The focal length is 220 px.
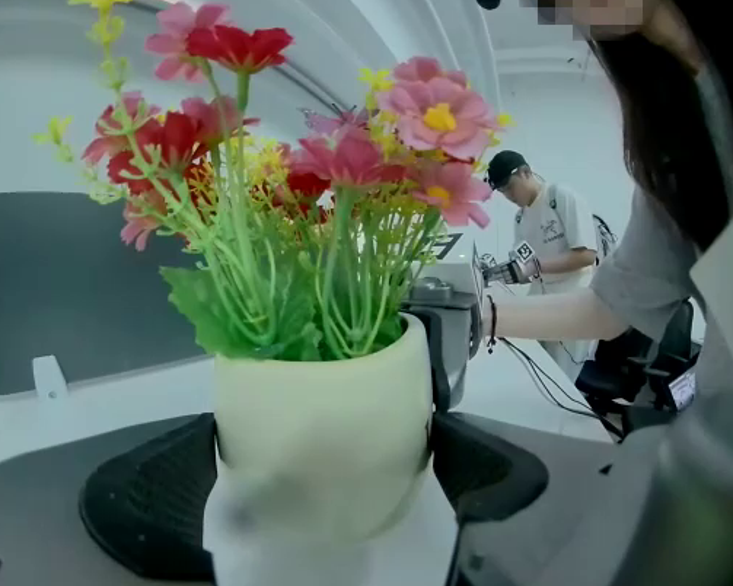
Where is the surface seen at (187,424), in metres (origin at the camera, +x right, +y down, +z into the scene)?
(-0.060, 0.045, 0.052)

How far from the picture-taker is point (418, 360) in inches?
2.91

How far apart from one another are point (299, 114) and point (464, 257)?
0.912 metres

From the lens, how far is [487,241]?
1734 mm

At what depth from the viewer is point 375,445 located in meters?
0.058

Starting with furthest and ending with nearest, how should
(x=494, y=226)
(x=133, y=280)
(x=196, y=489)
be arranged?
1. (x=494, y=226)
2. (x=133, y=280)
3. (x=196, y=489)

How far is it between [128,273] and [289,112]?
2.652 feet

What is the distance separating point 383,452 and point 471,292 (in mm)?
156

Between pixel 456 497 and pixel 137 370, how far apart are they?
0.374 m

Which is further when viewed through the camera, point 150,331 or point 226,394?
point 150,331

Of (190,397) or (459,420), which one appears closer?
(459,420)

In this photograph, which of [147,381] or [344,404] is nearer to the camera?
[344,404]

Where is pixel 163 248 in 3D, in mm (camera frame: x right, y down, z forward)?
(-269, -67, 221)

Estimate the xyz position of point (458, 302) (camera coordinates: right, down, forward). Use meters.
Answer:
(0.072, 0.007, 0.169)

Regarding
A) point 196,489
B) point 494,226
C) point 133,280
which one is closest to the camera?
point 196,489

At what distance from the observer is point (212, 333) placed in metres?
0.059

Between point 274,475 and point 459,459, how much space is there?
0.210 feet

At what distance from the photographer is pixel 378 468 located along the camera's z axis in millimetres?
58

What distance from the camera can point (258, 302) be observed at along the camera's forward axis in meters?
0.064

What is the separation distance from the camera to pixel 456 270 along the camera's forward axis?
180 mm

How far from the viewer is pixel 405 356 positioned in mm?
69

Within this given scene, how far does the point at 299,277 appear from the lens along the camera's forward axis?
0.226 feet

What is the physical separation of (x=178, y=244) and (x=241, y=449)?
1.024 ft
